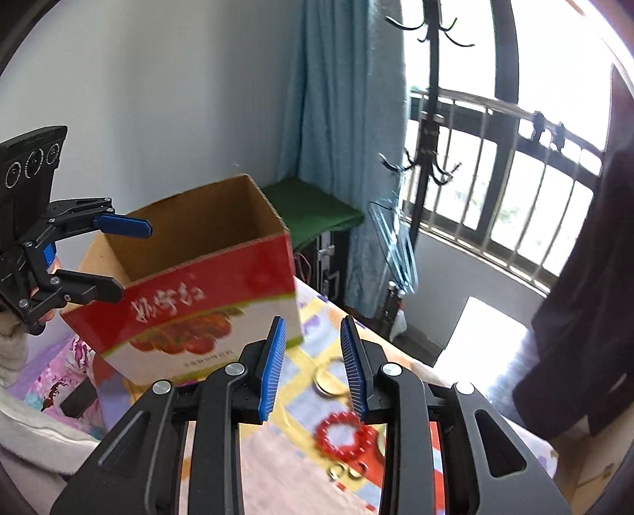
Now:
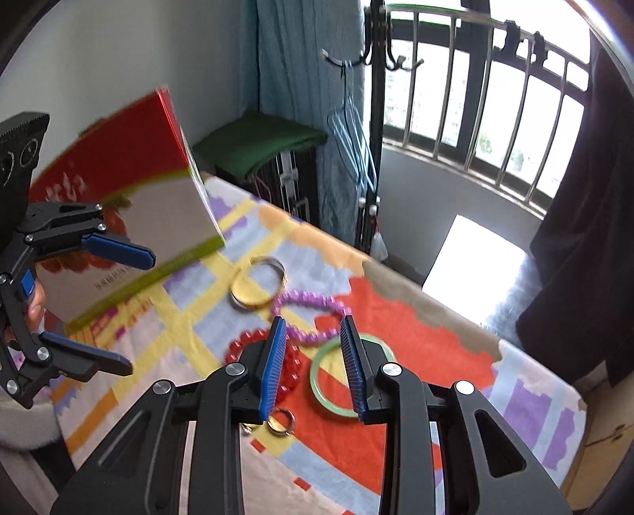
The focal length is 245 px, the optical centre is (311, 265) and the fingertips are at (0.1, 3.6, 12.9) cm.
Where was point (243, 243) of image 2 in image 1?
[319, 341]
